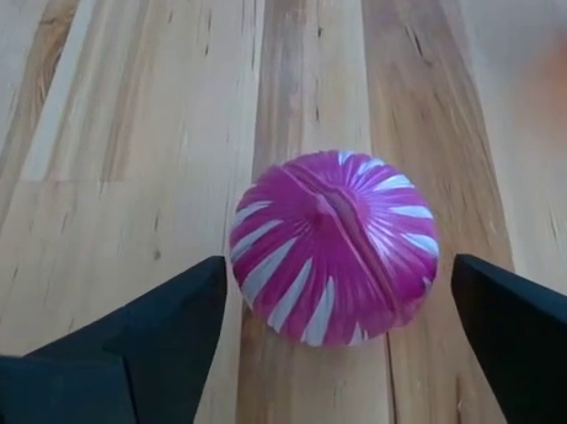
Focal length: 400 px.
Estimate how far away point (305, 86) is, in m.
0.161
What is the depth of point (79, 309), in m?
0.128
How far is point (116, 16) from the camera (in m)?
0.180
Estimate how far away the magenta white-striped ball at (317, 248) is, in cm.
10.0
